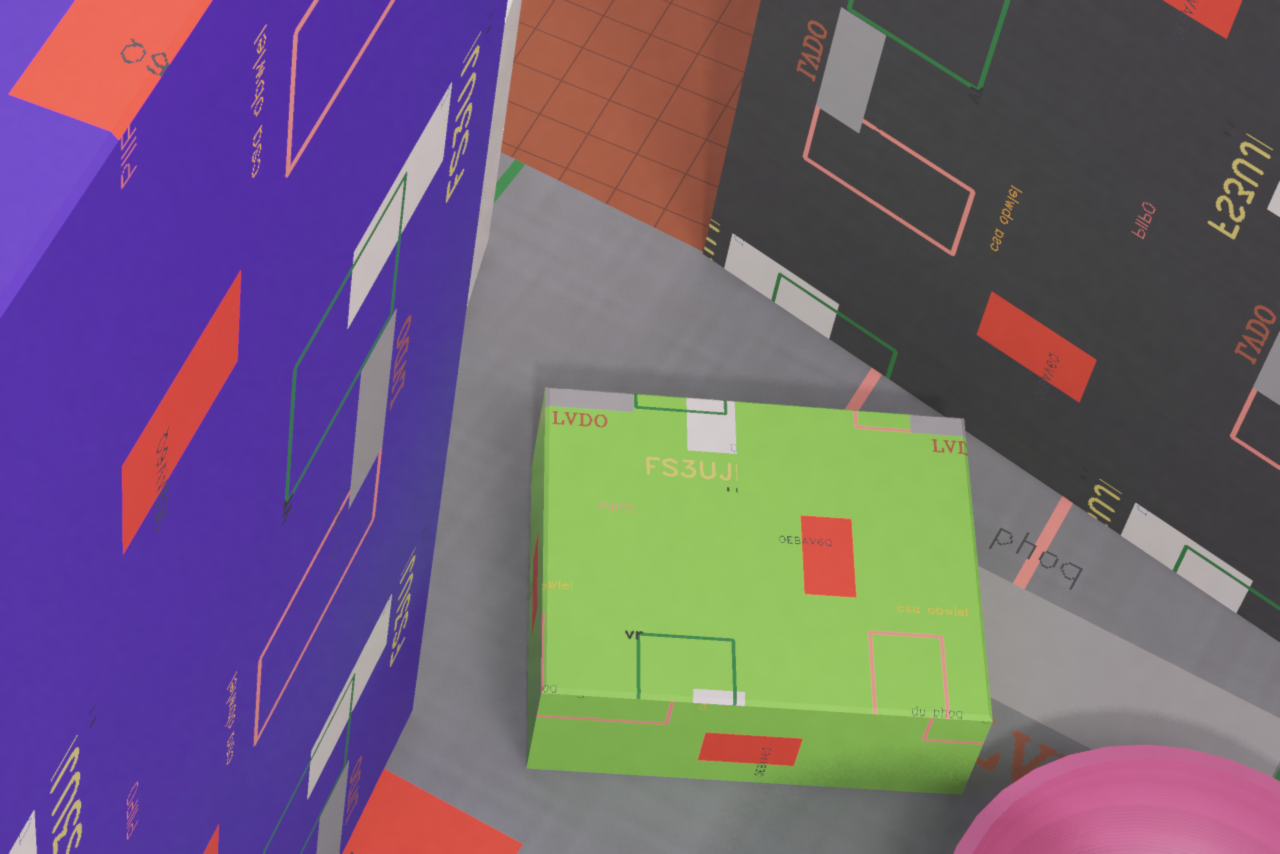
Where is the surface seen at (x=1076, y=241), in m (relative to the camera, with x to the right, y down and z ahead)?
(0.082, -0.035, 0.561)

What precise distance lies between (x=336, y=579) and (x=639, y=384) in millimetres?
181

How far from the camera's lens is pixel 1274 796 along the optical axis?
1.779ft

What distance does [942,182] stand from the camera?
22.63 inches

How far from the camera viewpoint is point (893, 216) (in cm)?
59.0

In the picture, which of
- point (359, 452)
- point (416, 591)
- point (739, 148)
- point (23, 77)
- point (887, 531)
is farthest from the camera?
point (739, 148)

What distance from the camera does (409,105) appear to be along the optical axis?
0.376 metres

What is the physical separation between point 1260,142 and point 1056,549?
0.114m

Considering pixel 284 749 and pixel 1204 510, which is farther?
pixel 1204 510

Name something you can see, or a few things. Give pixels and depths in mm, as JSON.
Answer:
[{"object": "box", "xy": [754, 594], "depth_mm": 551}]

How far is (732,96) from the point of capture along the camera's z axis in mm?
668

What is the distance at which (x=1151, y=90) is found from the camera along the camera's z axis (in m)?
0.526

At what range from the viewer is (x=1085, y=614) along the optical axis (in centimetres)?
59.2

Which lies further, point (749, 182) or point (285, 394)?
point (749, 182)

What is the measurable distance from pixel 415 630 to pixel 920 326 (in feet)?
0.447

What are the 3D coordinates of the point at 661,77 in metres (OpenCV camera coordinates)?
(0.005, -0.078, 0.668)

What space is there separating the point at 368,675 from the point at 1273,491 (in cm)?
18.3

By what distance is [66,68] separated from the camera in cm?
27.2
